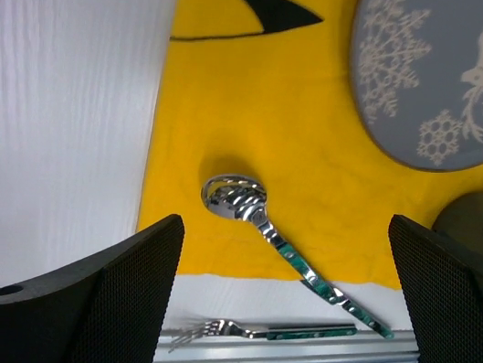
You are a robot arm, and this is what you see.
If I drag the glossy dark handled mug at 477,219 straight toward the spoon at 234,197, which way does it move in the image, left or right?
left
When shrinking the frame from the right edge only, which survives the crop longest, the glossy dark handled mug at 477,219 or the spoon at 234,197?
the spoon
